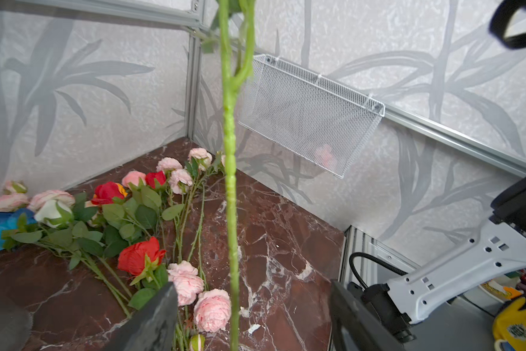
In a frame centered on the pink bloom seen at [212, 312] with image x pointing right, is the x coordinate of the red bloom seen at [131, 257] negative or positive?
Answer: negative
Suppose the pink bloom seen at [212, 312] was accidentally set down in the red bloom seen at [131, 257]'s spot. To return it, should it go right or left in this view?
Answer: right
If you index the photo as a matrix with rows counted from the top, does the red bloom seen at [131, 257] sit in an earlier row than the pink bloom seen at [212, 312]?
Answer: yes
